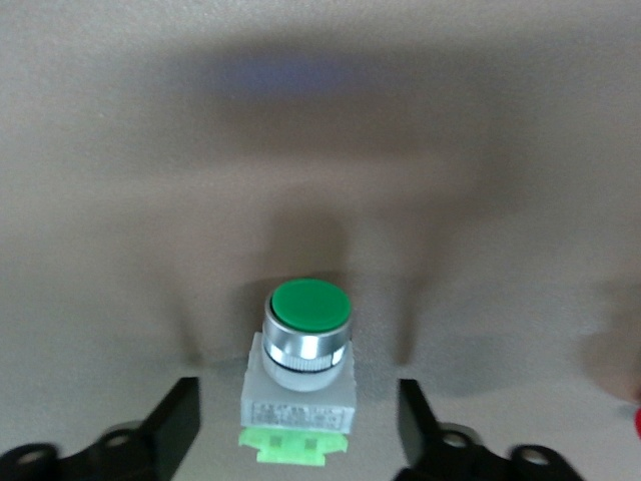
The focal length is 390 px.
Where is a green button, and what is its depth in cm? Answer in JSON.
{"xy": [307, 305], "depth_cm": 12.0}
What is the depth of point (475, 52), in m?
0.098
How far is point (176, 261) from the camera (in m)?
0.129
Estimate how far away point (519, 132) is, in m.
0.109
